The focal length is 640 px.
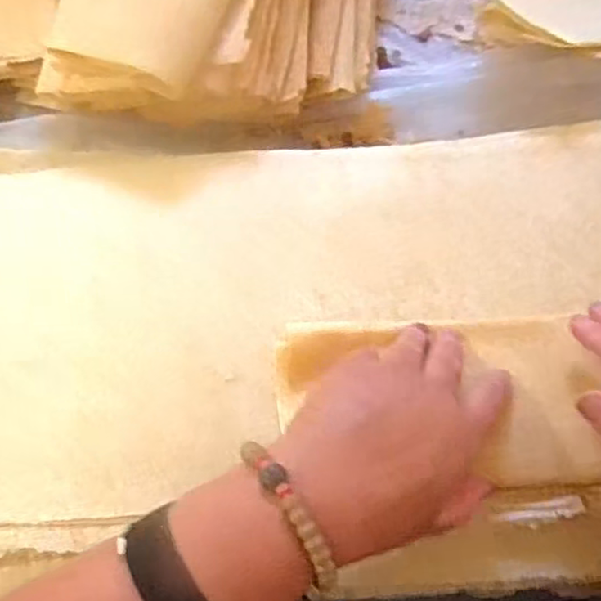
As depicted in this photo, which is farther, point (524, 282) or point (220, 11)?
point (220, 11)

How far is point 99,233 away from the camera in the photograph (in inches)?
18.08

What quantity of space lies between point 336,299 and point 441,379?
118 mm

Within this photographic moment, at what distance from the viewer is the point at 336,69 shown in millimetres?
521

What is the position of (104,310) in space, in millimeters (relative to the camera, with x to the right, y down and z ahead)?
(-126, 12, 429)

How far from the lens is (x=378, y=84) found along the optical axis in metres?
0.53

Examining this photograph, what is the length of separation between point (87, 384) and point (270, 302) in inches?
4.96

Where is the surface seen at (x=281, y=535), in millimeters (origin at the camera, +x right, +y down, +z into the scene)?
(-7, 103, 263)

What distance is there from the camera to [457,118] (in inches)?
21.01

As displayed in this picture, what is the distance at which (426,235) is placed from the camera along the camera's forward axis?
1.458 ft

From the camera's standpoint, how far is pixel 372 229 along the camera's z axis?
451mm

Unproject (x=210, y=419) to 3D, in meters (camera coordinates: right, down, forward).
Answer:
(-0.054, 0.076, 0.389)

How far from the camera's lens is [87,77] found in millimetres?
486

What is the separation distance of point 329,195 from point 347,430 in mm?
218

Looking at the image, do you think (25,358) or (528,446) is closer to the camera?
(528,446)

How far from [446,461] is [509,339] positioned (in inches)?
4.93

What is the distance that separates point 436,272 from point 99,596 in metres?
0.28

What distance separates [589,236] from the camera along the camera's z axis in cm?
43.4

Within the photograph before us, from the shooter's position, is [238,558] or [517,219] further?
[517,219]

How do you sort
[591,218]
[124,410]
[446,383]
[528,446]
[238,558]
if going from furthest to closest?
1. [591,218]
2. [124,410]
3. [528,446]
4. [446,383]
5. [238,558]

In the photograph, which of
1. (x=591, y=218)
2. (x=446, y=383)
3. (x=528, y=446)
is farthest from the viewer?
(x=591, y=218)

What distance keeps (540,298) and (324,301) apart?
0.14 meters

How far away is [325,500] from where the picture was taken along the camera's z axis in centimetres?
27.0
